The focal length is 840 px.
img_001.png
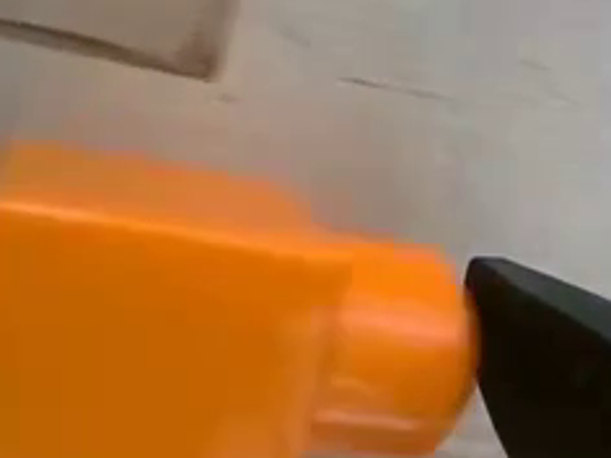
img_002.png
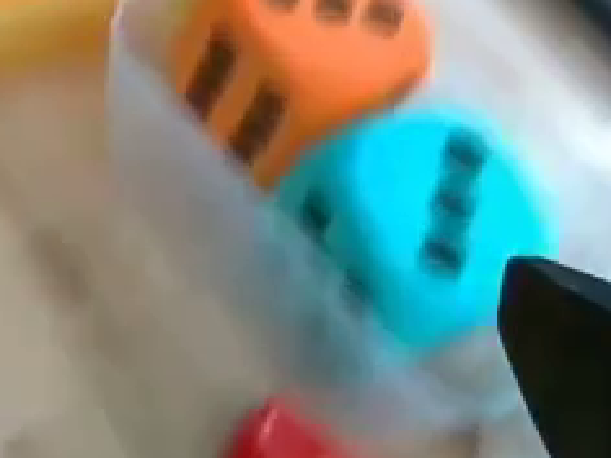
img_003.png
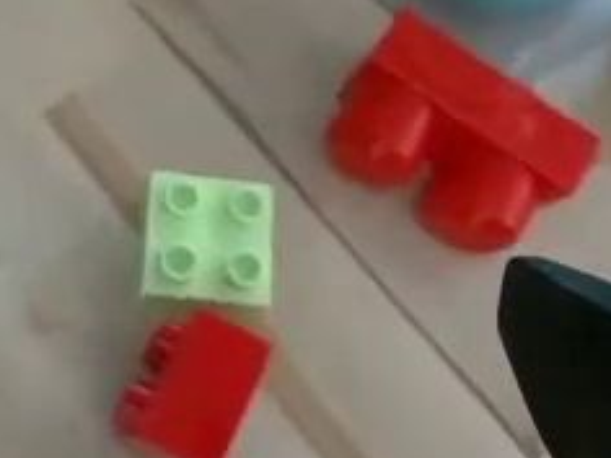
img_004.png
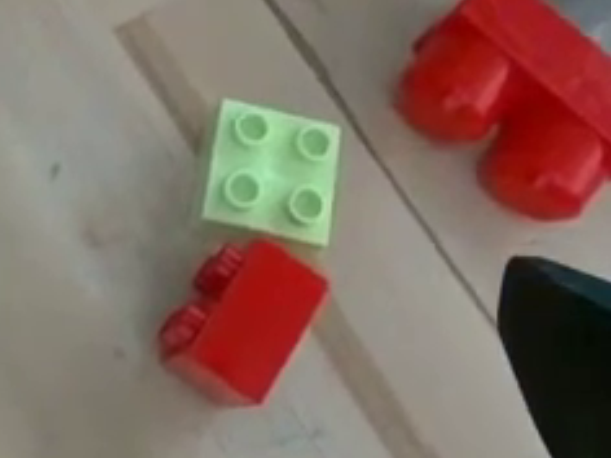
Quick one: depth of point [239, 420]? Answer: Approximately 8.3 inches
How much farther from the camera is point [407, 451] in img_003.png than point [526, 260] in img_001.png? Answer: 4.0 inches
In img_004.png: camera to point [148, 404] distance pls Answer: Approximately 8.0 inches
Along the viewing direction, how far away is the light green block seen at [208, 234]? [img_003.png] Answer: Approximately 8.2 inches
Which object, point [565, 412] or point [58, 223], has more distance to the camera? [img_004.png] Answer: Point [58, 223]
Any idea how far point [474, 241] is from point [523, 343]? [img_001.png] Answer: Approximately 1.0 inches
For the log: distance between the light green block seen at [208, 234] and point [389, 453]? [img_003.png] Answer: Approximately 2.9 inches
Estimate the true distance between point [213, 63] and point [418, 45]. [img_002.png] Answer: Approximately 3.2 inches
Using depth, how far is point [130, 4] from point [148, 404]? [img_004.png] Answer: Approximately 4.2 inches
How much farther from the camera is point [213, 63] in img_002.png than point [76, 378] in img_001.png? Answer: 10.2 inches
